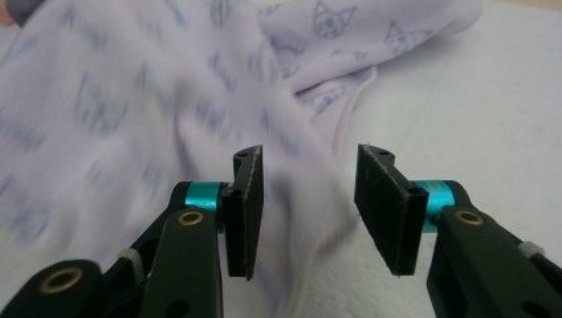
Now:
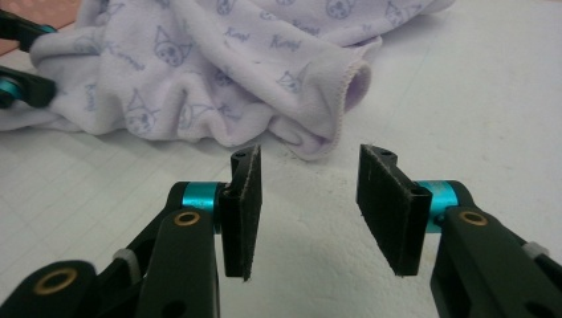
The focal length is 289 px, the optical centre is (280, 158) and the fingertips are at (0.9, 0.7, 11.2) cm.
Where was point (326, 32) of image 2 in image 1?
[313, 53]
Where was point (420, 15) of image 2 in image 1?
[432, 38]
